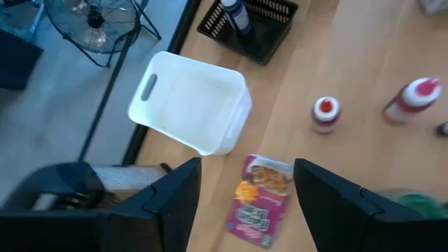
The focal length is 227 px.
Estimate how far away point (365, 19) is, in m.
0.376
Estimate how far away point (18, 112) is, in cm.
216.7
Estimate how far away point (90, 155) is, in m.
1.710
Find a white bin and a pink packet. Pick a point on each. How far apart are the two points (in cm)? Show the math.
White bin: pixel (190, 111), depth: about 45.4 cm
Pink packet: pixel (258, 201), depth: about 33.5 cm
Gap across the image: about 18.5 cm
Depth gap = 45.4 - 33.5 = 11.9 cm
Total distance = sqrt(gap across the image^2 + depth gap^2) = sqrt(18.5^2 + 11.9^2) = 22.0 cm
